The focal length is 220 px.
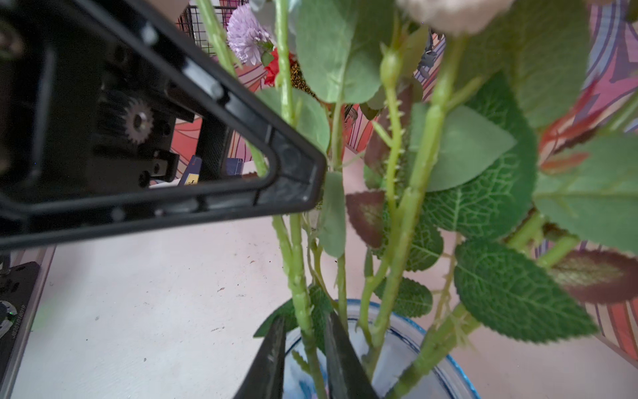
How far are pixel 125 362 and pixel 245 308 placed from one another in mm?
151

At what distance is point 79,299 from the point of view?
330 millimetres

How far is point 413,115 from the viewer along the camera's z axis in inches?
2.61

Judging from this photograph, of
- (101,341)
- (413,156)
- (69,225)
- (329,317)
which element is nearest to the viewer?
(69,225)

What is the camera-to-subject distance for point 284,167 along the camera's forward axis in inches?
2.34

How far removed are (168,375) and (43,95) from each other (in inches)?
13.15

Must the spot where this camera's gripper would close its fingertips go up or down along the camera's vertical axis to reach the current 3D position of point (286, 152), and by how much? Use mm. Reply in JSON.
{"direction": "up", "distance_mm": 62}

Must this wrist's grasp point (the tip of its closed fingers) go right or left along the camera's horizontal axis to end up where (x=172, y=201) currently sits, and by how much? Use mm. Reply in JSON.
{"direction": "left", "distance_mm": 32}

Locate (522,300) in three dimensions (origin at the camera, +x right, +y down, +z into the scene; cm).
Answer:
(6.6, 2.9, 6.8)

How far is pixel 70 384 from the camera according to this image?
25.9 cm

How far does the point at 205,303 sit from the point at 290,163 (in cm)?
35.1

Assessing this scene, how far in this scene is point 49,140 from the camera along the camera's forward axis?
48mm

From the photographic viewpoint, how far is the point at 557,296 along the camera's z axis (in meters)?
0.061

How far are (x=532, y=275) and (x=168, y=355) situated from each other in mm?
367

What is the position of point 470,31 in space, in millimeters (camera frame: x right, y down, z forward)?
(35, -34, 48)

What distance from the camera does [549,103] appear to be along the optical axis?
2.24 inches

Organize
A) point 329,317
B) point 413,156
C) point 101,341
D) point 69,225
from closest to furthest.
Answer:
point 69,225, point 413,156, point 329,317, point 101,341

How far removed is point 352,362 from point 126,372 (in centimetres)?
34.5

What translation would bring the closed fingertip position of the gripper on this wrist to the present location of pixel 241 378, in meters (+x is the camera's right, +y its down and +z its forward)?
(-0.077, 0.155, 0.178)

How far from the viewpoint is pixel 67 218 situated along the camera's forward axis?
0.156ft

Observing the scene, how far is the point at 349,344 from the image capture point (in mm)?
74

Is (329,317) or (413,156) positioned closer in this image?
(413,156)

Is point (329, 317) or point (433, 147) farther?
point (329, 317)

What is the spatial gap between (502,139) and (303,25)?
0.214ft

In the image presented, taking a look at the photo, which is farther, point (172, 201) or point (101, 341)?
point (101, 341)

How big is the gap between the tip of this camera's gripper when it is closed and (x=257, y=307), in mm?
272

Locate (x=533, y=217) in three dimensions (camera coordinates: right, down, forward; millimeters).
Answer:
(72, 6, 71)
